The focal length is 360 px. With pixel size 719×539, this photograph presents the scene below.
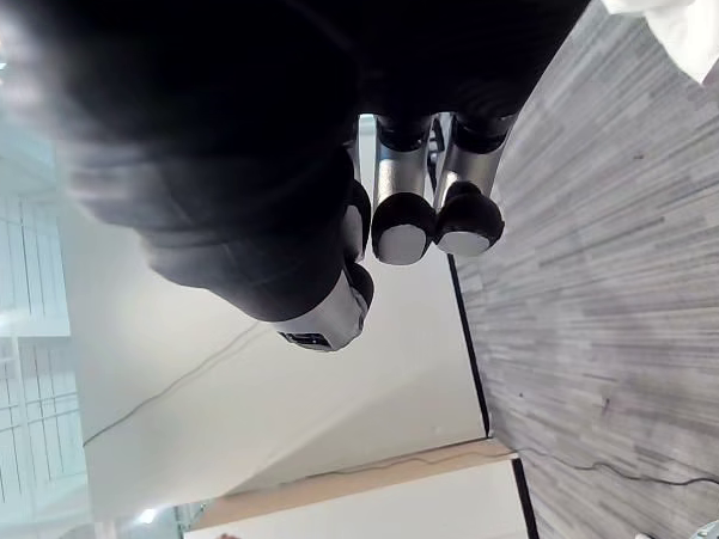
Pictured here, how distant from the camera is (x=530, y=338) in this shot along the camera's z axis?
5.312 ft

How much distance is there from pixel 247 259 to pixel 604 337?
1.375 m

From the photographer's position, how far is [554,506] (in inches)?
63.84

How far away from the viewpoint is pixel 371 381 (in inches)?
90.69

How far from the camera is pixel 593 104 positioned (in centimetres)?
107.1

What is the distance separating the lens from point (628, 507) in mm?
1144

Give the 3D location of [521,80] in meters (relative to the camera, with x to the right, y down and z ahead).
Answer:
(0.033, -0.039, 0.077)

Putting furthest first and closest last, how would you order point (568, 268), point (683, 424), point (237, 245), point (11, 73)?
point (568, 268), point (683, 424), point (237, 245), point (11, 73)

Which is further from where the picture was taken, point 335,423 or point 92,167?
point 335,423

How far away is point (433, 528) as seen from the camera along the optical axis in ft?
6.073

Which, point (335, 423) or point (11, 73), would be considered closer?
point (11, 73)

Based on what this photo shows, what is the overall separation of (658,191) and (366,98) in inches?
43.83

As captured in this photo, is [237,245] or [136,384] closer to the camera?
[237,245]

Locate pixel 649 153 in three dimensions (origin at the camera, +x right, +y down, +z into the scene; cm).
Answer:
(71.0, -28.4, 91.3)

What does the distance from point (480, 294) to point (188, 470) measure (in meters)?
2.048

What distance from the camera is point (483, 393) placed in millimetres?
2328

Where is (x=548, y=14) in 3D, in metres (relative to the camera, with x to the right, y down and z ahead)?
(0.032, -0.043, 0.063)

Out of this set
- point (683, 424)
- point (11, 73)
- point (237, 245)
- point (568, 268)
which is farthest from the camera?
point (568, 268)

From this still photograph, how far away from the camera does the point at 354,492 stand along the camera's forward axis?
1874 mm

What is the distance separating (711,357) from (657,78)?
2.148ft

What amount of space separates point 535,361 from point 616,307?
23.61 inches

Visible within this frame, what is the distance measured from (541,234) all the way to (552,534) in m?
1.455

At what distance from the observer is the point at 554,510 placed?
1630 mm
